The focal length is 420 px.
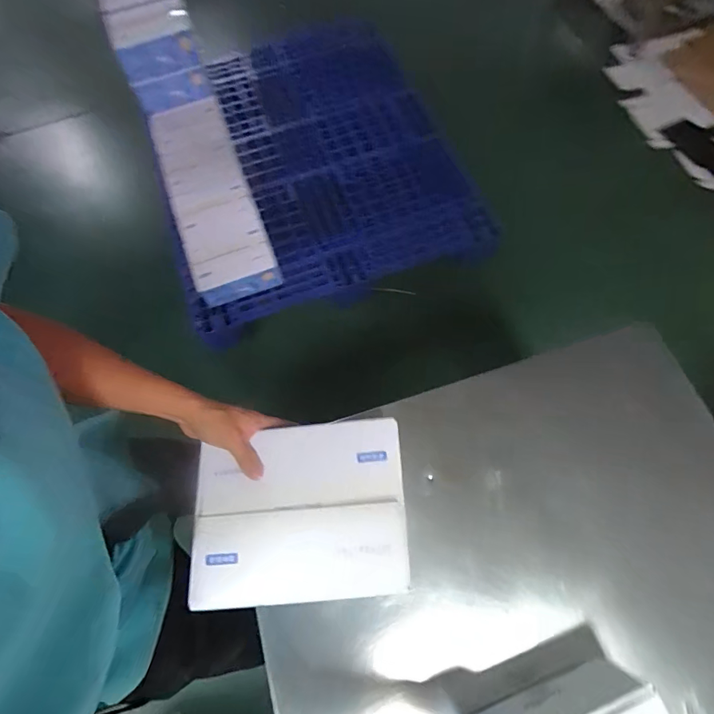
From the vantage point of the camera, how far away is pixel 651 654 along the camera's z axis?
544 millimetres

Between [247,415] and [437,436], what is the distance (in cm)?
27.7

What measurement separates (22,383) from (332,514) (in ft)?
1.067

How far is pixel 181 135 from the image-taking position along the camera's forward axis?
4.737 ft

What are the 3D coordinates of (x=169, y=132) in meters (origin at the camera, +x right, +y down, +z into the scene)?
(-0.606, -0.727, 1.363)

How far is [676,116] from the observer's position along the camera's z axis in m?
1.777

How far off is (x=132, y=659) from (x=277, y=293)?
40.53 inches

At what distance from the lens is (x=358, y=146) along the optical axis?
1529 mm

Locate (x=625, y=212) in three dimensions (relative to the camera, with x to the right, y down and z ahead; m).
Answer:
(1.172, -0.630, 1.837)

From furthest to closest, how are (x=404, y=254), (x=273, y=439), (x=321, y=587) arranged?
1. (x=404, y=254)
2. (x=273, y=439)
3. (x=321, y=587)

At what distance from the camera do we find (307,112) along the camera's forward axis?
1.569m

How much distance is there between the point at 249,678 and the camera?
1201 millimetres

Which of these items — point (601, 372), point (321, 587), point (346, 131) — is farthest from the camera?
point (346, 131)

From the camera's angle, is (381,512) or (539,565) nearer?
(381,512)

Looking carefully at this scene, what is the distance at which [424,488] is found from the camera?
24.03 inches

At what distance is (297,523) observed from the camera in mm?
489

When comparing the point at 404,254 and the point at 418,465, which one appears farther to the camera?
the point at 404,254

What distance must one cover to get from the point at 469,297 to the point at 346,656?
1167mm

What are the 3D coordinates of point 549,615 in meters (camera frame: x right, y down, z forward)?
(0.249, 0.335, 0.544)

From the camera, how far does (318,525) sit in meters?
0.488

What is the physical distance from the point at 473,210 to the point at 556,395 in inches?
42.06

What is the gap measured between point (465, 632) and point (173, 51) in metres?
1.627
